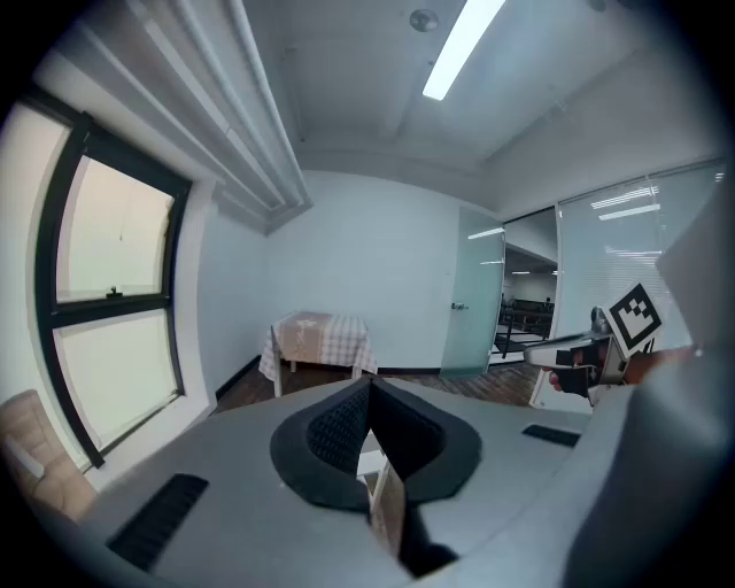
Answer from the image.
<question>Who is nearer to the camera, the spot at (x=517, y=204) or the spot at (x=519, y=320)?</question>
<answer>the spot at (x=517, y=204)</answer>
<question>How far away from the viewer does the table @ (x=315, y=338) sit?</question>
<answer>133 centimeters</answer>
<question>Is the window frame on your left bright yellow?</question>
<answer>No, the window frame on the left is dark, close to black.</answer>
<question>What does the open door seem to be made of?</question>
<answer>The open door seems to be made of glass.</answer>
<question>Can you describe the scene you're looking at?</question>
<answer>I'm in a room with pale walls, a dark-framed window on the left and glass partitions on the right. A cloth-covered table stands near the far wall, and a doorway leads to another area. My gripper is in the foreground, and another device with a black-and-white square marker is on the right.</answer>
